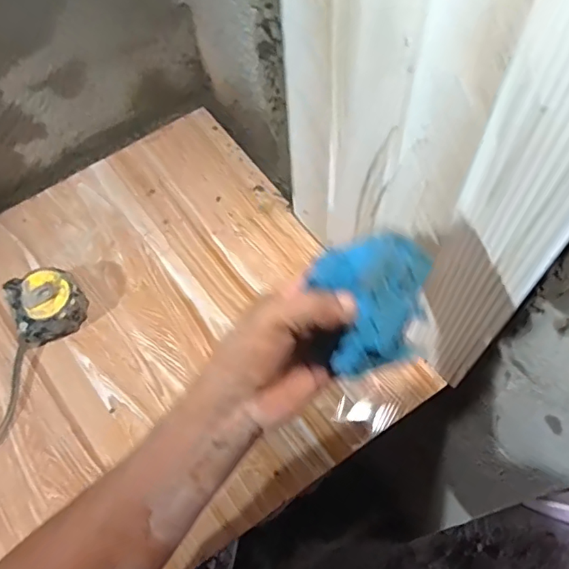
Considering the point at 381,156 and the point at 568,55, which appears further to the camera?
the point at 381,156

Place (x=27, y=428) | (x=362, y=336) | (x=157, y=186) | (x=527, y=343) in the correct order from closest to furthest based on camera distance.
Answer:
(x=362, y=336) < (x=527, y=343) < (x=27, y=428) < (x=157, y=186)

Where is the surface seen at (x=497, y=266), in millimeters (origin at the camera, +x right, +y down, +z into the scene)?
(160, -11, 392)

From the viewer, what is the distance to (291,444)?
0.55 metres

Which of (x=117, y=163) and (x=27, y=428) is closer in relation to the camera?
(x=27, y=428)

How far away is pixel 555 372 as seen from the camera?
1.387 ft

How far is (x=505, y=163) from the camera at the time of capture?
1.105 ft

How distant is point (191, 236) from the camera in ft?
2.32

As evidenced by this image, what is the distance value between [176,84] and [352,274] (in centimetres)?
57.7

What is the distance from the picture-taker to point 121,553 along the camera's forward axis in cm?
33.3

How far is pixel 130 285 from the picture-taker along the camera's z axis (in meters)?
0.67

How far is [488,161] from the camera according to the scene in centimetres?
34.7

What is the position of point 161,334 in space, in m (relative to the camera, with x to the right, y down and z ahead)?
(-0.152, 0.065, 0.629)

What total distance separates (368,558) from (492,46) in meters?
1.30

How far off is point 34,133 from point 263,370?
570 mm

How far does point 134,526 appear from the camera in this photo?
13.20 inches

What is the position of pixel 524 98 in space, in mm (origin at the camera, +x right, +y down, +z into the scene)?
(132, -100, 300)

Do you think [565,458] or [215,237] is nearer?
[565,458]

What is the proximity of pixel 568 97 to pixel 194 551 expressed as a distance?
0.49m

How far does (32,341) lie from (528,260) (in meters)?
0.55

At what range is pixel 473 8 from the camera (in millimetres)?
305

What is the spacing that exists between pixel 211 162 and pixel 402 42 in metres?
0.45

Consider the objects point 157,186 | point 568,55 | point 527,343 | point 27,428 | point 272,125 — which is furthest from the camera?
point 157,186
